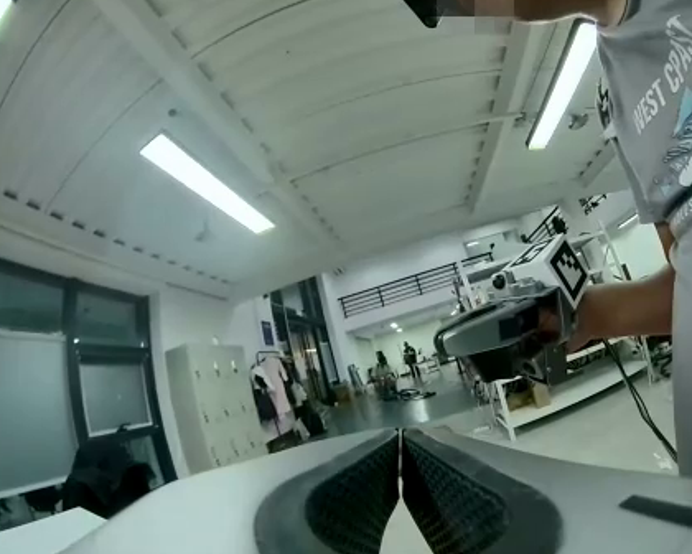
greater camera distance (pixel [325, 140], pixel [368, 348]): pixel [368, 348]
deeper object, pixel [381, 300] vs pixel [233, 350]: pixel [381, 300]
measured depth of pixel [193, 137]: 1.62 m
